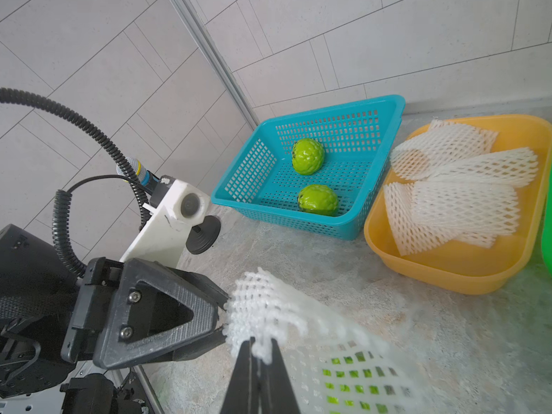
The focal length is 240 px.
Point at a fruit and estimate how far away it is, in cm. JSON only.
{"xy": [308, 149], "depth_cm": 52.3}
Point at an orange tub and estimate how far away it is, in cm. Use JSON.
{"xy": [461, 267], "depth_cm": 31.0}
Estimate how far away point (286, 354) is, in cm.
11.6
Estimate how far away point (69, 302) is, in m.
0.167
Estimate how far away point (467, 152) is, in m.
0.317
